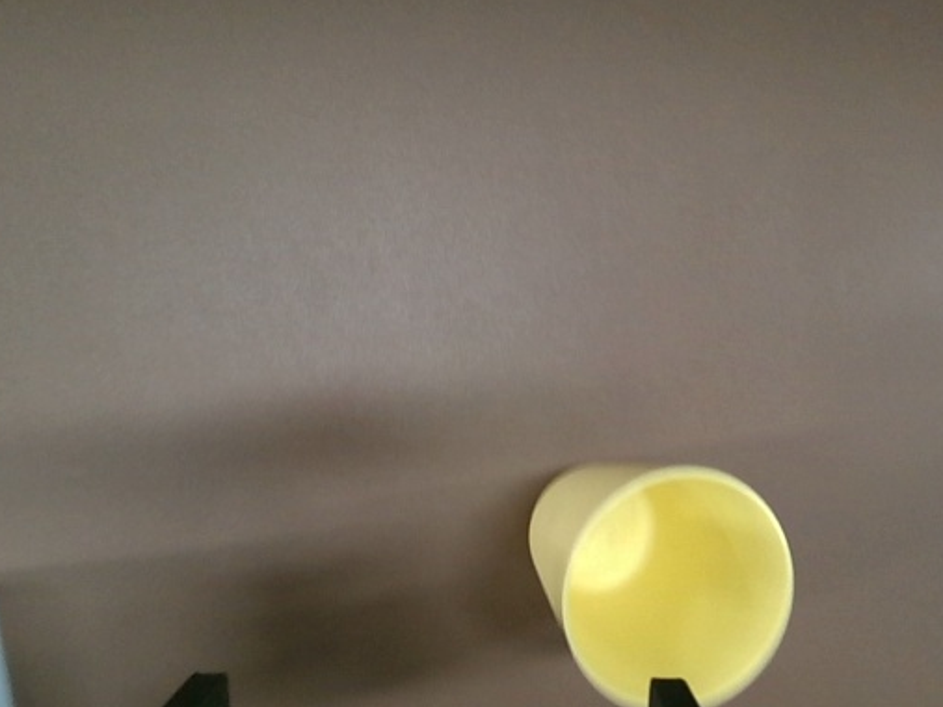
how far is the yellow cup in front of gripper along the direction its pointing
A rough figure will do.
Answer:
13 cm.
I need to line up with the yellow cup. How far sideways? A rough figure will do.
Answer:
8 cm right.
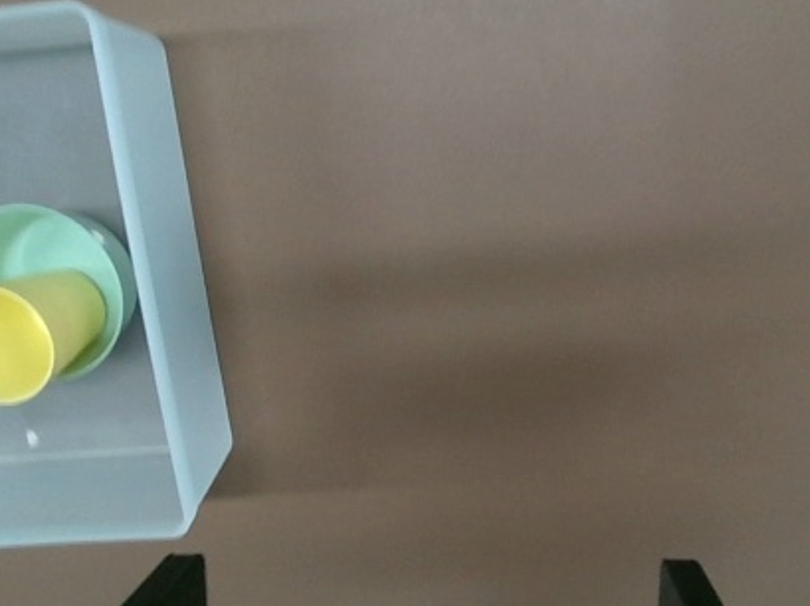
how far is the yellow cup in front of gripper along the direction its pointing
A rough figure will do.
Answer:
30 cm.
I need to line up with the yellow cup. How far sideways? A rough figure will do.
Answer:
29 cm left.
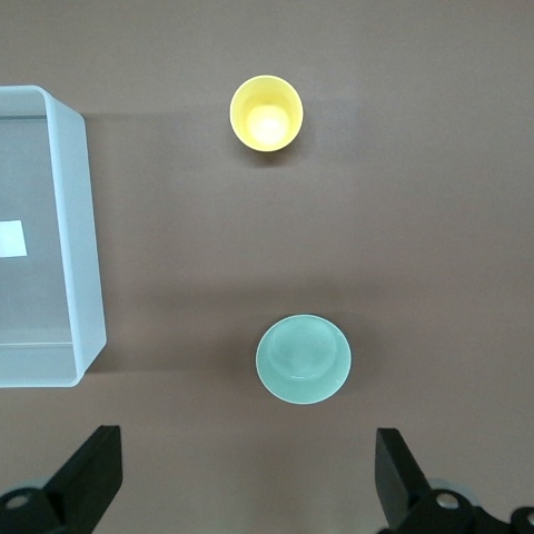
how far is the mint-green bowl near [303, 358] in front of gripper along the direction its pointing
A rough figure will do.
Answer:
42 cm.
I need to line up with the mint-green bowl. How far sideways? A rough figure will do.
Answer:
4 cm right.
